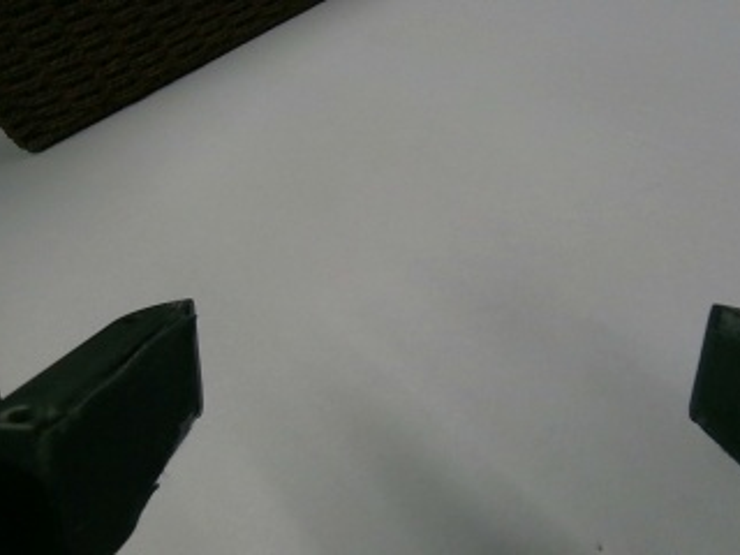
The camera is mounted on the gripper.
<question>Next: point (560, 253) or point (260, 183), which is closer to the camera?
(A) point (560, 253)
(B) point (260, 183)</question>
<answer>A</answer>
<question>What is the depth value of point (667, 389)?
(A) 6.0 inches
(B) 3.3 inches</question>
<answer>A</answer>
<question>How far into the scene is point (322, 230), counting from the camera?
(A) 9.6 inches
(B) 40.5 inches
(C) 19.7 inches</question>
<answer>A</answer>
